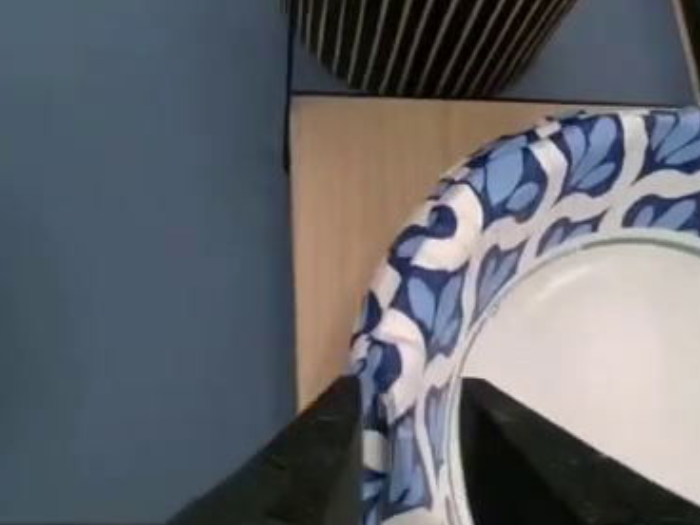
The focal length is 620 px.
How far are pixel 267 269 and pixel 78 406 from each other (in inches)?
3.30

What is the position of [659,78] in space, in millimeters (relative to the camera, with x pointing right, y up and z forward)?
(149, 88, 301)

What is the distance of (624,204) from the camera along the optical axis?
188mm

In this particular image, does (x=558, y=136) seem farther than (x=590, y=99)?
No

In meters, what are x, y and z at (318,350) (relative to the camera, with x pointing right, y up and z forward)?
(-0.010, -0.027, 0.187)

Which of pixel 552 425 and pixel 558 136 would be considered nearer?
pixel 552 425

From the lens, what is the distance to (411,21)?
219mm

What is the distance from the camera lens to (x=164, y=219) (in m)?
0.244

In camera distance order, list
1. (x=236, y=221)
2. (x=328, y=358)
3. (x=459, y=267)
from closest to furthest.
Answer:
(x=459, y=267) < (x=328, y=358) < (x=236, y=221)

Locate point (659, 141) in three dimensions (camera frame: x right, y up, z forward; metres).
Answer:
(0.087, 0.034, 0.175)

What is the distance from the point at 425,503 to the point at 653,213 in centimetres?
12.7

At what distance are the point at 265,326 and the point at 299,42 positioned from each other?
0.125 m

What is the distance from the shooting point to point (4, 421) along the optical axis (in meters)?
0.207

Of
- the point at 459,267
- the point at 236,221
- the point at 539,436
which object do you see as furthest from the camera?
the point at 236,221

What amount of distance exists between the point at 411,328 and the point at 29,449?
0.497 feet

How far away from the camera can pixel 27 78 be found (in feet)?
0.852

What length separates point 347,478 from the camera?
0.078 meters

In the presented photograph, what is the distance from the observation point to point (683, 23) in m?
0.317

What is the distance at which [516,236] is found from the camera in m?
0.168

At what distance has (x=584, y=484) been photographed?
0.215 ft

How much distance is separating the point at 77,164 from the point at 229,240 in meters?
0.068

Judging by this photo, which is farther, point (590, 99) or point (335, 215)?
point (590, 99)
